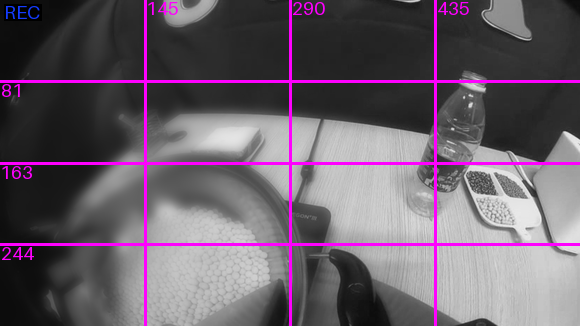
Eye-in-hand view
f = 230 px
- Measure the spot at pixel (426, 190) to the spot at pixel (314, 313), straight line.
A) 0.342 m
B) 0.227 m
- B) 0.227 m
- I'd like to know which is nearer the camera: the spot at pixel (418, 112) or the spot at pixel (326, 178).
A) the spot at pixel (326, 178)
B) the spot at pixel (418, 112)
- A) the spot at pixel (326, 178)
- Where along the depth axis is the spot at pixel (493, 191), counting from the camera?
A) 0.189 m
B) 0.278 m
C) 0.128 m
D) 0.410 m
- B) 0.278 m
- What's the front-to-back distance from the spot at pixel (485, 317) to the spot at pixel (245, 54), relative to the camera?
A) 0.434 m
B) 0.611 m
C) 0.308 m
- A) 0.434 m
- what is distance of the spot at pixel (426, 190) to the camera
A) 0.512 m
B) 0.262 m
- B) 0.262 m
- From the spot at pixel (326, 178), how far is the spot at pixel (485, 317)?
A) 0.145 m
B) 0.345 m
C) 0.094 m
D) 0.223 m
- B) 0.345 m
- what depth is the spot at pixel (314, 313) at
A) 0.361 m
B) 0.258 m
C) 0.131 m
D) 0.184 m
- D) 0.184 m
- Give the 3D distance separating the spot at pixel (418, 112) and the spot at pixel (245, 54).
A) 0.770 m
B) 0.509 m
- B) 0.509 m
